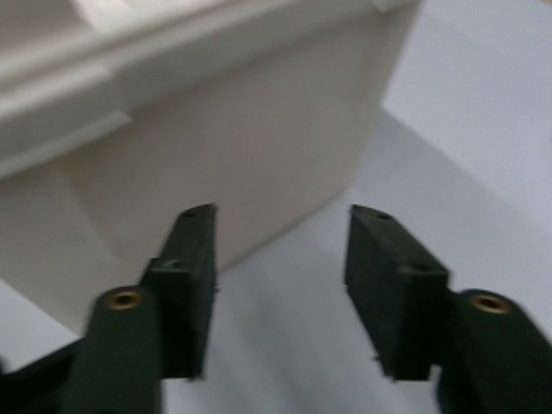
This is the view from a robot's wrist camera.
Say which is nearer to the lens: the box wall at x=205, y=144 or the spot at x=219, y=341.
box wall at x=205, y=144
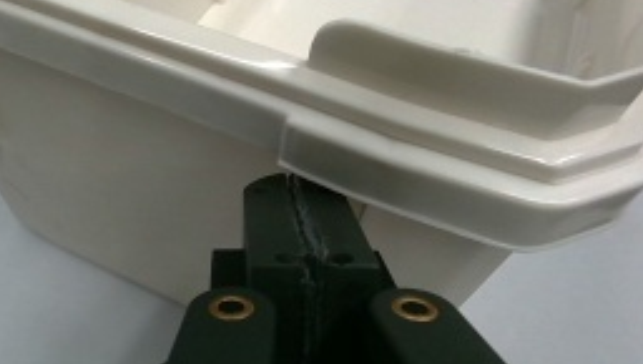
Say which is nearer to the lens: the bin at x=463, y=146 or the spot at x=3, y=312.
bin at x=463, y=146
